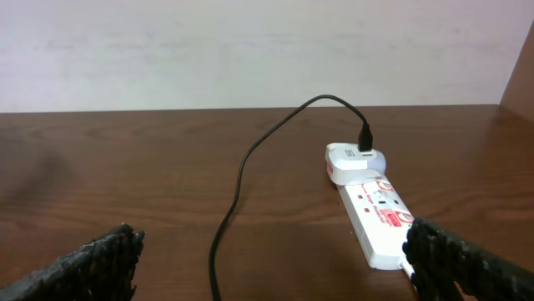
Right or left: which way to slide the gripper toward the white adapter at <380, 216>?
Right, that's it.
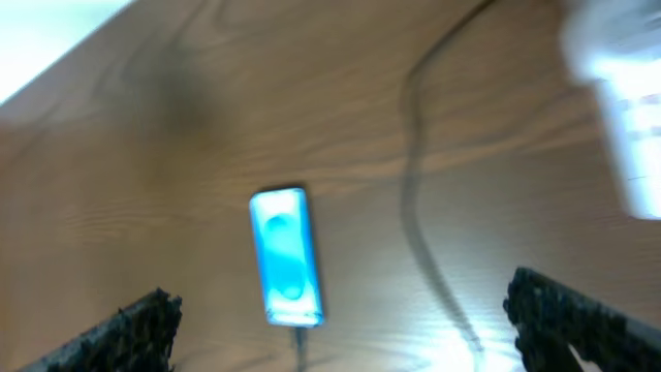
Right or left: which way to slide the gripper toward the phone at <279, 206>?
Left, that's it.
